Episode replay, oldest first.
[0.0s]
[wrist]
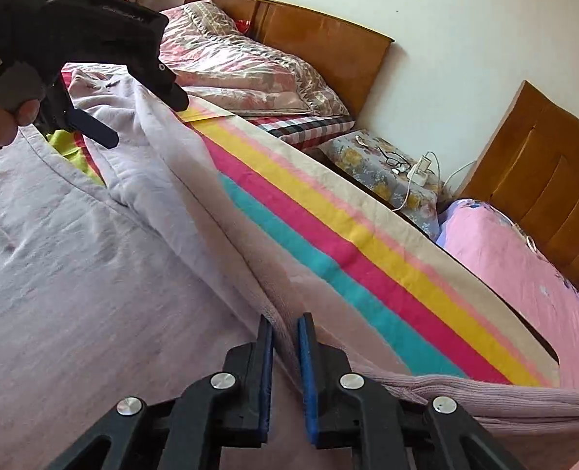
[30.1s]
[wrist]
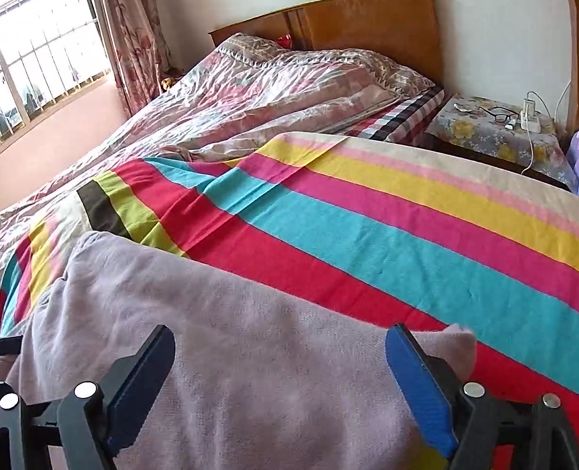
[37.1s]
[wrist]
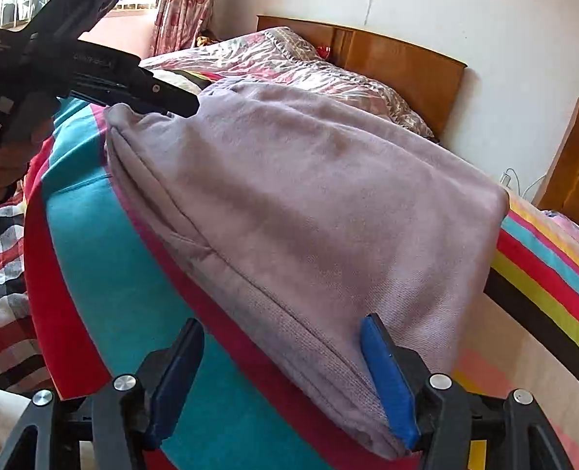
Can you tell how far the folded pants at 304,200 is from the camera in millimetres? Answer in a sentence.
The folded pants at 304,200 appear at a camera distance of 166 millimetres.
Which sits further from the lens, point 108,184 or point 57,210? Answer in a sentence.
In terms of distance to the camera, between point 57,210 and point 108,184 the larger belongs to point 108,184.
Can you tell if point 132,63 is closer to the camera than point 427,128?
yes
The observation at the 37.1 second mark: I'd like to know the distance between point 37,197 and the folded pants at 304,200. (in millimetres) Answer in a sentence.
A string stretched from point 37,197 to the folded pants at 304,200 would measure 219 millimetres.
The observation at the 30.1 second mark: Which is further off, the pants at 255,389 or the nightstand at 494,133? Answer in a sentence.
Of the pair the pants at 255,389 and the nightstand at 494,133, the one farther out is the nightstand.
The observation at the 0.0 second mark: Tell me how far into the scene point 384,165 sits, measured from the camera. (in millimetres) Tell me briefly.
Along the camera's viewing axis, point 384,165 is 1143 millimetres out.
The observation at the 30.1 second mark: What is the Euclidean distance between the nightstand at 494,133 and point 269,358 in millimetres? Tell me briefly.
The nightstand at 494,133 and point 269,358 are 1051 millimetres apart.
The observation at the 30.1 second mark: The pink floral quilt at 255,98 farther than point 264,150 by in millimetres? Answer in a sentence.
With point 264,150 set to zero depth, the pink floral quilt at 255,98 sits at 848 millimetres.
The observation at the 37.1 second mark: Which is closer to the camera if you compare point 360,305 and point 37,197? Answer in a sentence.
Checking point 360,305 against point 37,197, the one with less depth is point 360,305.
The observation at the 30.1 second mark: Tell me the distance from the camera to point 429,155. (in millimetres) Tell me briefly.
Point 429,155 has a depth from the camera of 328 millimetres.
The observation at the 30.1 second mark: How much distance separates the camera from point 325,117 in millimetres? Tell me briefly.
The camera is separated from point 325,117 by 924 millimetres.
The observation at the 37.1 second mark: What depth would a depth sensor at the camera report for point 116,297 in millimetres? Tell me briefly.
The camera sees point 116,297 at a depth of 142 millimetres.
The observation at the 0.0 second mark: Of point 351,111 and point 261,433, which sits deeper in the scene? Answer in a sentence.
Between point 351,111 and point 261,433, the greater distance from the camera belongs to point 351,111.
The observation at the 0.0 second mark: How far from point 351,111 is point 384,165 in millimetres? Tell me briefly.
As the crow flies, point 384,165 to point 351,111 is 460 millimetres.
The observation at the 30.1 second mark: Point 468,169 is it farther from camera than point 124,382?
yes
